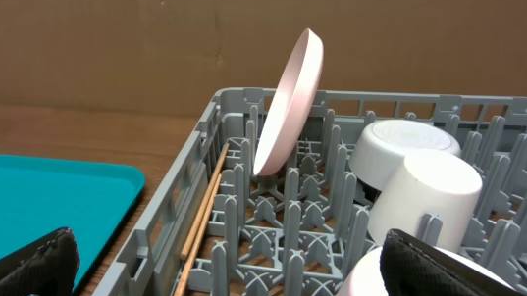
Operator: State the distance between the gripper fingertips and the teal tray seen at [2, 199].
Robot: 17.5 in
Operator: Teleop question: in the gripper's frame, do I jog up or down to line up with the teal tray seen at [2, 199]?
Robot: down
